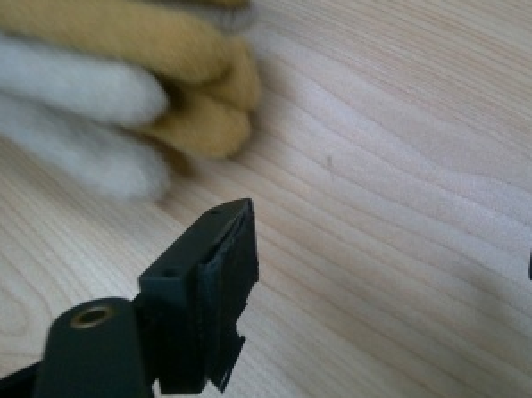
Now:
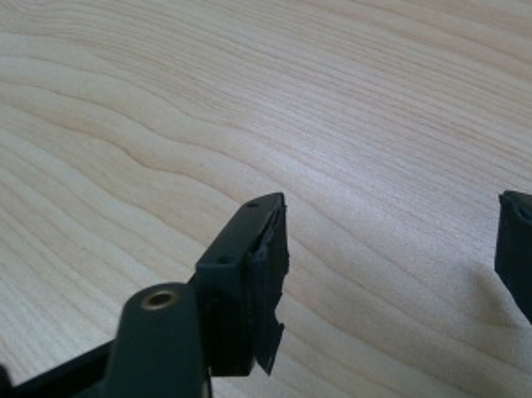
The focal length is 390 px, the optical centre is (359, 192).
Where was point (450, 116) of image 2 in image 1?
[440, 11]
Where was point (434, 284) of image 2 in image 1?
[418, 144]
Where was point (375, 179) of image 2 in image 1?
[372, 62]
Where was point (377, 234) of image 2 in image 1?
[372, 105]
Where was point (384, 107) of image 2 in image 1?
[382, 2]
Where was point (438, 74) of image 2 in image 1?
out of view
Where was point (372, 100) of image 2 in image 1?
out of view
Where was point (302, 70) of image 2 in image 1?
out of view
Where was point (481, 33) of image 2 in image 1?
out of view
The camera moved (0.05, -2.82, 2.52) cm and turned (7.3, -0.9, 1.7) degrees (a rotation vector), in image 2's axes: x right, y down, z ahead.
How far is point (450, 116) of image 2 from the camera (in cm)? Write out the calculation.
Same point in image 1: (440, 11)
Lens distortion: small
With the camera's turn undone = (440, 11) rotated by (-7.3, 0.9, -1.7) degrees = (438, 66)
Parallax in y = 66 − 116 = -50 px
Pixels from centre = 66 − 192 = -126 px
Depth = (focal length × move down − pixels from centre × move ahead) / parallax = (390 × (-2.82) − (-126) × 2.52) / (-50) = (-1099.8 − (-317.52)) / (-50) = -782.28 / (-50) = 15.6 cm
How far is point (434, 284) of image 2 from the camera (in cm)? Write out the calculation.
Same point in image 1: (418, 144)
Lens distortion: small
With the camera's turn undone = (418, 144) rotated by (-7.3, 0.9, -1.7) degrees = (423, 192)
Parallax in y = 192 − 284 = -92 px
Pixels from centre = 192 − 192 = 0 px
Depth = (focal length × move down − pixels from centre × move ahead) / parallax = (390 × (-2.82) − 0 × 2.52) / (-92) = (-1099.8 − 0) / (-92) = -1099.8 / (-92) = 12.0 cm
